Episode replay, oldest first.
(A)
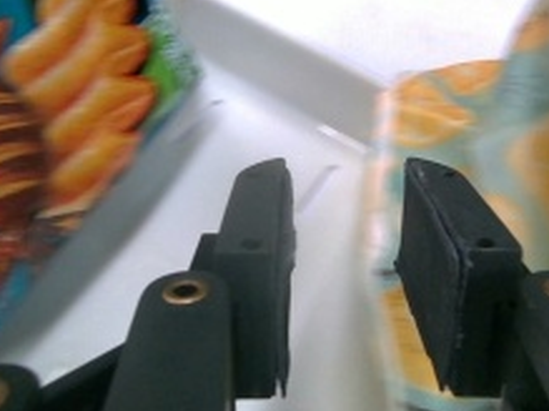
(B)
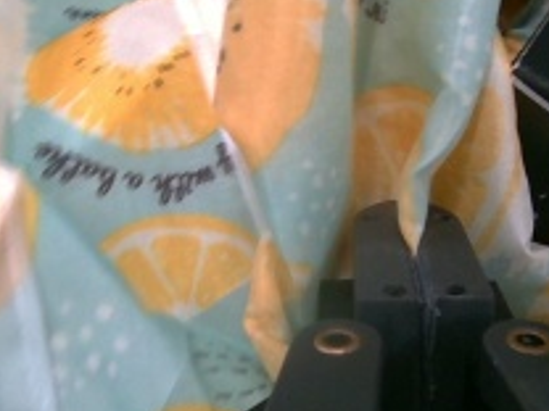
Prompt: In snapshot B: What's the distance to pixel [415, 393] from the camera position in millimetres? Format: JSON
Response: {"answer_mm": 74}

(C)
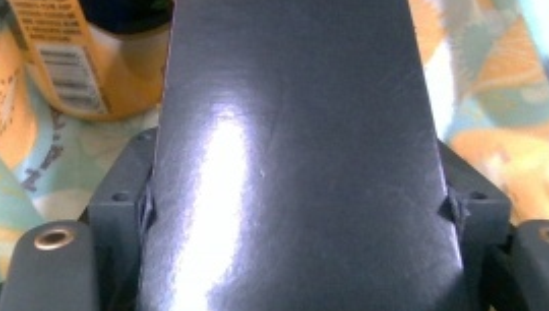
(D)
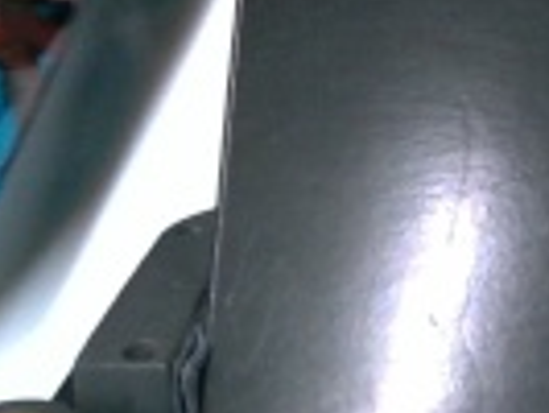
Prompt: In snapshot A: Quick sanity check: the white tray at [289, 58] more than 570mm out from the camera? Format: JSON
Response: {"answer": false}

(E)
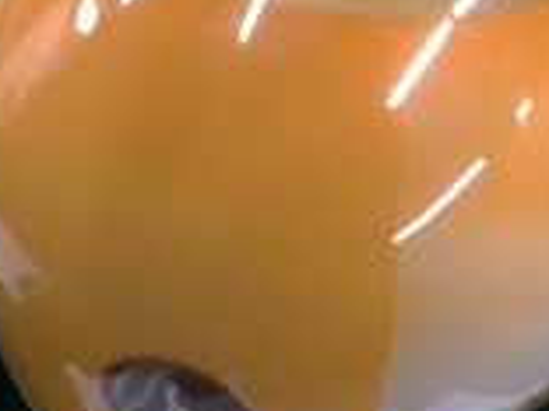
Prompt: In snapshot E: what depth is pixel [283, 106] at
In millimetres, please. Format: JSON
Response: {"answer_mm": 53}

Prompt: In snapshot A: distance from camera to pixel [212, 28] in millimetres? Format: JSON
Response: {"answer_mm": 256}

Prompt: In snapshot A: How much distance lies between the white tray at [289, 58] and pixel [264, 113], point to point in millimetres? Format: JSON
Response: {"answer_mm": 29}

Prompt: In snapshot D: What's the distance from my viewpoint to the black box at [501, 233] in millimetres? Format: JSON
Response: {"answer_mm": 76}

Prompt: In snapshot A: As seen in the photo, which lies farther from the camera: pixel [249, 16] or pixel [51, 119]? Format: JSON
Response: {"answer": "pixel [249, 16]"}

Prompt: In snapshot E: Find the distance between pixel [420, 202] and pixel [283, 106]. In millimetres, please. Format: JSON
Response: {"answer_mm": 12}

